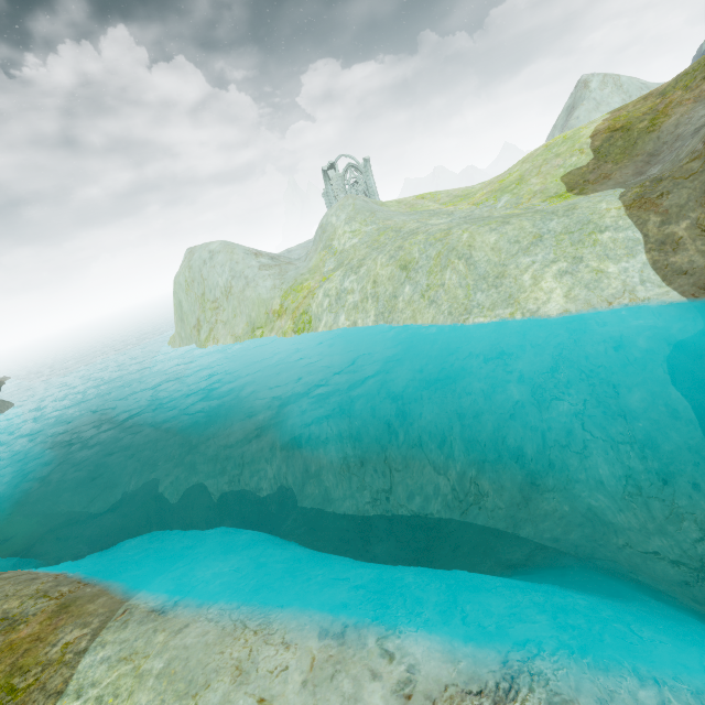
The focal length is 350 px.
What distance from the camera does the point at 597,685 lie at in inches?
166

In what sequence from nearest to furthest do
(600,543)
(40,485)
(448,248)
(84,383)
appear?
(600,543)
(448,248)
(40,485)
(84,383)

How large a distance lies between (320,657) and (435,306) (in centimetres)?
1523

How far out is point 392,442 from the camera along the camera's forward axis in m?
16.2

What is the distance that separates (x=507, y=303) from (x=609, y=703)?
44.9 feet

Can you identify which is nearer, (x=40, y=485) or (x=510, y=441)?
(x=510, y=441)

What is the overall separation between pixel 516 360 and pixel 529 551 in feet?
21.9

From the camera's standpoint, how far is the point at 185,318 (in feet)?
113

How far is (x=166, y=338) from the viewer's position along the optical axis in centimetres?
6297

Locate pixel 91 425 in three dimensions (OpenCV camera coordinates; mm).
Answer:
(-28015, 7877, 37906)

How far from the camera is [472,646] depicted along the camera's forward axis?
504 centimetres

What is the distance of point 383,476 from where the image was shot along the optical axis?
638 inches

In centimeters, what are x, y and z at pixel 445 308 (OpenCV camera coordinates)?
(460, -215, 1744)

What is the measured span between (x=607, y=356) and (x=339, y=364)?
13154mm

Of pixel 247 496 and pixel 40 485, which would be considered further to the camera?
pixel 40 485

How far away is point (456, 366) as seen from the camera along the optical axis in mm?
15625

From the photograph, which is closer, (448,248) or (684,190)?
(684,190)

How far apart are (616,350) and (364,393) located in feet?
34.4

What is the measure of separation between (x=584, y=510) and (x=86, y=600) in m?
13.3

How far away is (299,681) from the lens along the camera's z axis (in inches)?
195

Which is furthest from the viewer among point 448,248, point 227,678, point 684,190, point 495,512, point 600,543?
point 448,248

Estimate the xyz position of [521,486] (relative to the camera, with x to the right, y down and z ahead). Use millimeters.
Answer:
(5951, 4710, 12406)

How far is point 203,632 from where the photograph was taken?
6.18 meters
